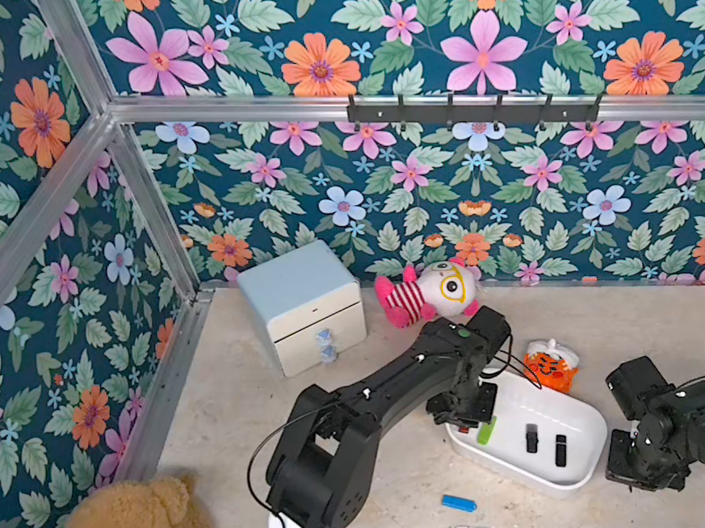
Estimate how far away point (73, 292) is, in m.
0.91
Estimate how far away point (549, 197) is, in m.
1.11
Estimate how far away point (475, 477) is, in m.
0.96
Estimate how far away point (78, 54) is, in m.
0.87
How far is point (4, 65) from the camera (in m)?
0.76
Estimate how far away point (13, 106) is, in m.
0.79
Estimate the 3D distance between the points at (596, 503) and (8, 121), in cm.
98.8
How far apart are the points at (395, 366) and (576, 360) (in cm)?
47.5
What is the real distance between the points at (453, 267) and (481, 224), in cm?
10.1
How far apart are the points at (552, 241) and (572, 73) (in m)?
0.34
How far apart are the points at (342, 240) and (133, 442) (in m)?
0.54
